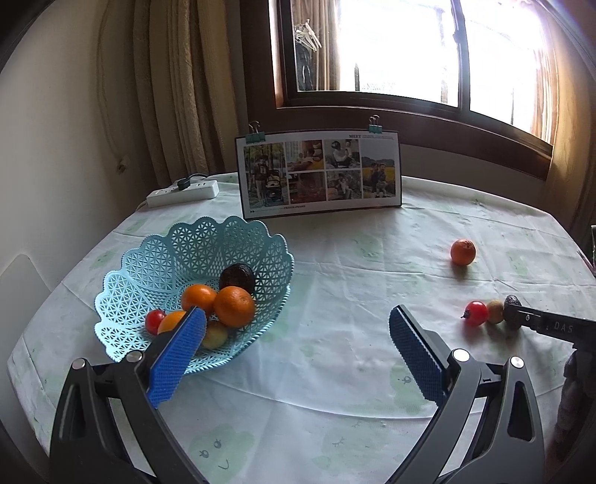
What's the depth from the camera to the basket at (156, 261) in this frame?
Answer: 10.1 inches.
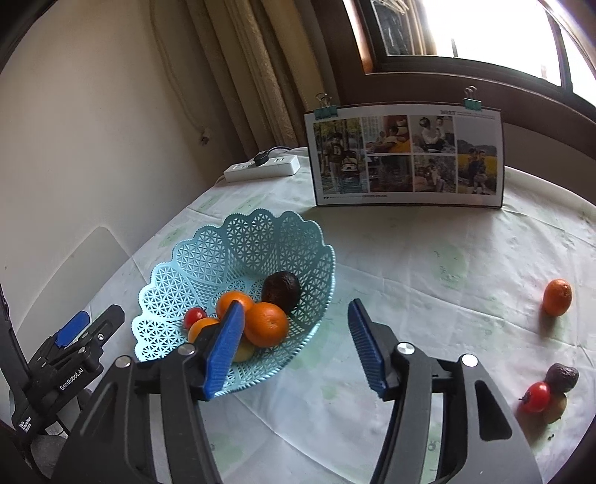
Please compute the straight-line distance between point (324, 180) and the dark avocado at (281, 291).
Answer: 7.3 inches.
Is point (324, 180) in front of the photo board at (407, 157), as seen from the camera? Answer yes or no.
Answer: No.
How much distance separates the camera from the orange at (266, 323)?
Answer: 6.9 inches.
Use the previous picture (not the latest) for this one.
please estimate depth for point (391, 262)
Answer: 10.9 inches.
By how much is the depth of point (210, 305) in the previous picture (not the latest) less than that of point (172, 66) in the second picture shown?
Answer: 13.0 inches.
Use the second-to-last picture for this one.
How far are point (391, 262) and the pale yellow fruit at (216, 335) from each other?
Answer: 8.8 inches.
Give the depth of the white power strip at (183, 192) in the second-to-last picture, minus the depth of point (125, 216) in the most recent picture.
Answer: -5.2 inches.
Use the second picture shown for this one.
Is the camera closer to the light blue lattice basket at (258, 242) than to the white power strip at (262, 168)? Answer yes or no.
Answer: Yes.
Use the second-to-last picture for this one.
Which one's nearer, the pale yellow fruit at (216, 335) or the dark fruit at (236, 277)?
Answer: The pale yellow fruit.
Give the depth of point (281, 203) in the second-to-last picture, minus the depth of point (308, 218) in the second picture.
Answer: 2.2 inches.
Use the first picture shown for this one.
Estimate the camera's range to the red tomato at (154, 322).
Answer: 7.3 inches.
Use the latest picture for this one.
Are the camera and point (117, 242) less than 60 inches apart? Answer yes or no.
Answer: Yes.
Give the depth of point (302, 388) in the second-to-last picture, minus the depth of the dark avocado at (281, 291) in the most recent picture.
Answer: -1.8 inches.
